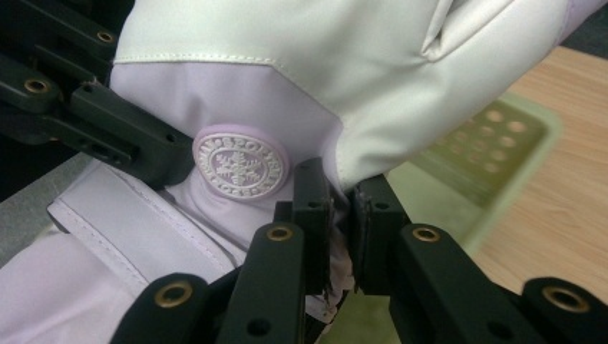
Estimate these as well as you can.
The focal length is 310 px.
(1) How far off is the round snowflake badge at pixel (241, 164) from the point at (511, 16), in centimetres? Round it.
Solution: 8 centimetres
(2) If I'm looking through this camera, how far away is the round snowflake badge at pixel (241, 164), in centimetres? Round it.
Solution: 9 centimetres
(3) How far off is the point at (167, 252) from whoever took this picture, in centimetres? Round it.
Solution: 10 centimetres
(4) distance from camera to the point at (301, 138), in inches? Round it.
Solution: 4 inches
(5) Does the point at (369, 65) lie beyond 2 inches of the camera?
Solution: yep
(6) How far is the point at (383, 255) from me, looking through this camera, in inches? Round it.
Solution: 3 inches
